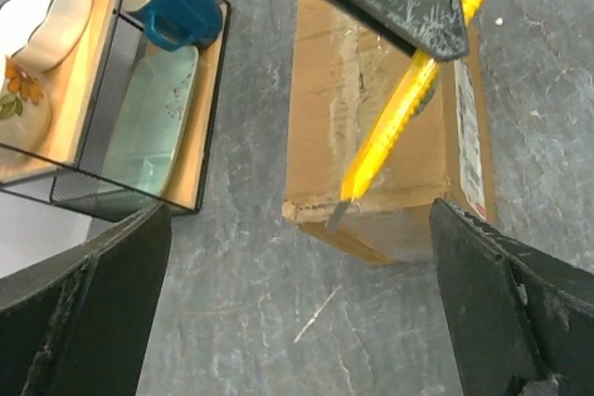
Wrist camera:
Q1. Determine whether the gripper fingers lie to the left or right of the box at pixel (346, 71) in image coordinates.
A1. Left.

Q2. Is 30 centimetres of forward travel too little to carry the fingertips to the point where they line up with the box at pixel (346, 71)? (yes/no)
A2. No.

